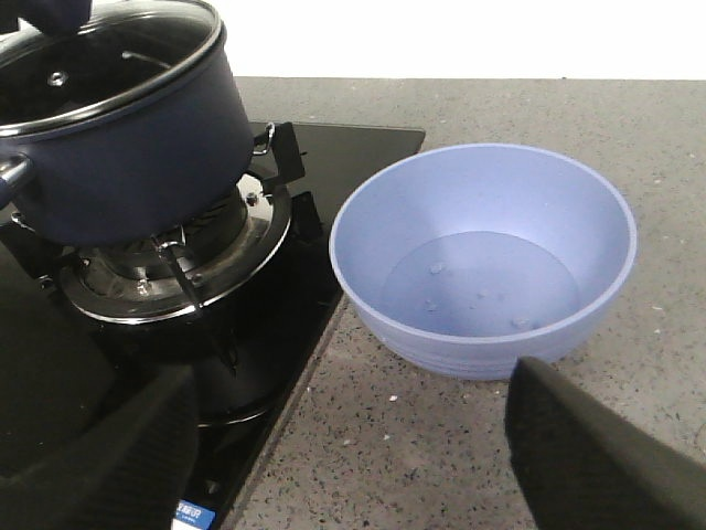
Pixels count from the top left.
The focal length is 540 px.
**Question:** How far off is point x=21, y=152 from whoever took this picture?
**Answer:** About 28.1 cm.

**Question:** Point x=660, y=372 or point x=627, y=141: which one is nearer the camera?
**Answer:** Point x=660, y=372.

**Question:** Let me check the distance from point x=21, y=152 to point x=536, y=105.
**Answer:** About 39.4 cm.

